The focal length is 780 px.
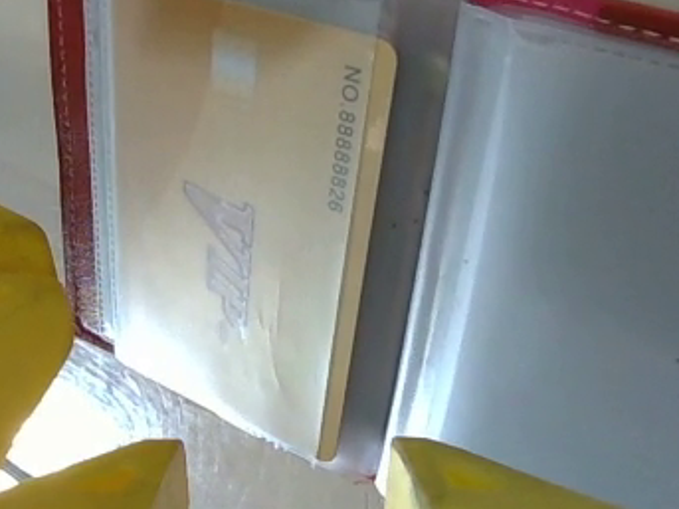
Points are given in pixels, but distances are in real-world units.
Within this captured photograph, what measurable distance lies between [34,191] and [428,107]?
111 mm

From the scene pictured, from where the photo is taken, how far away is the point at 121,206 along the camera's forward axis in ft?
0.496

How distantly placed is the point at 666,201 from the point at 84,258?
0.400ft

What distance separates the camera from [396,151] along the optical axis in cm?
11.7

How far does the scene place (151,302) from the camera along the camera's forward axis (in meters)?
0.158

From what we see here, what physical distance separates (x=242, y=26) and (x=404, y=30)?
2.6cm

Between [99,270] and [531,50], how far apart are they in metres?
0.107

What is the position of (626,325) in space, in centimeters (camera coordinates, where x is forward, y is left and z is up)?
(11.2, -4.0, -1.0)

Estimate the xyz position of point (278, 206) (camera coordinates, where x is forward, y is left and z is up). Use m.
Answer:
(0.129, 0.010, 0.008)

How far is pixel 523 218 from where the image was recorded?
11.3 centimetres

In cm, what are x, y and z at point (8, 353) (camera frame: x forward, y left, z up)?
(11.2, 4.9, -1.5)

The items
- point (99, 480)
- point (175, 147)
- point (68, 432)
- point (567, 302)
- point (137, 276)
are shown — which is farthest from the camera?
point (68, 432)

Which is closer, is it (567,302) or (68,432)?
(567,302)

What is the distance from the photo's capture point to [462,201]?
117 mm

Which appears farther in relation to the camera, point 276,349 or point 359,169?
point 276,349

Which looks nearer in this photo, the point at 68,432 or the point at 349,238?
the point at 349,238

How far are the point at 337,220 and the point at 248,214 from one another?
18mm

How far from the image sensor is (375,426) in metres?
0.144

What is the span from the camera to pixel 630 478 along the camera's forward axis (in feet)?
0.401

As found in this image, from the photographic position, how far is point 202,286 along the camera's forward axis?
14.7 cm

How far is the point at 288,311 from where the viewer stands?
0.454ft

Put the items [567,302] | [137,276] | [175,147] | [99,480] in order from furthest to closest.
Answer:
[137,276], [175,147], [567,302], [99,480]

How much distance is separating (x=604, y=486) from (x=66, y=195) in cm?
12.1
